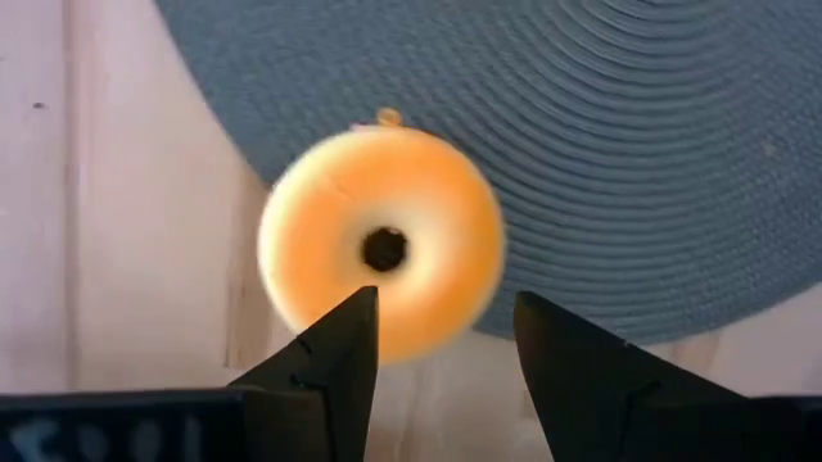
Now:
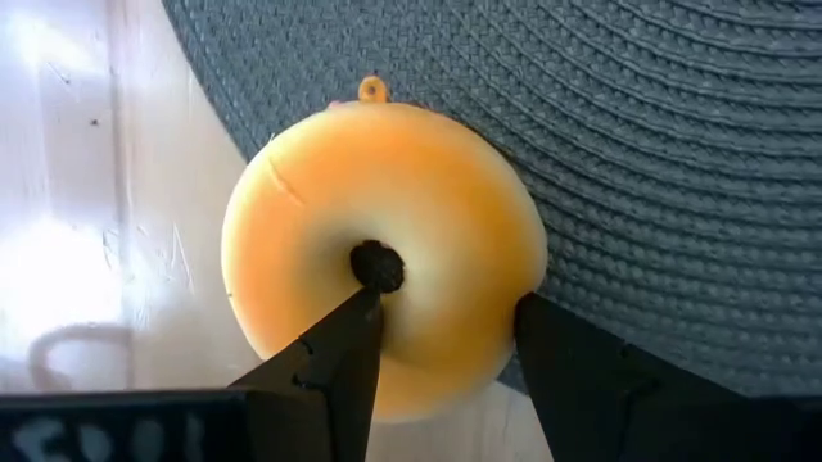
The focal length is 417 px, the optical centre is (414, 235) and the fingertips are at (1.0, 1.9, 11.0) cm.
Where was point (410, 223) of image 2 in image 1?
[429, 217]
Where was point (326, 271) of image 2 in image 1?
[354, 251]
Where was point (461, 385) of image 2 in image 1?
[447, 338]
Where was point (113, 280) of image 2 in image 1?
[56, 259]
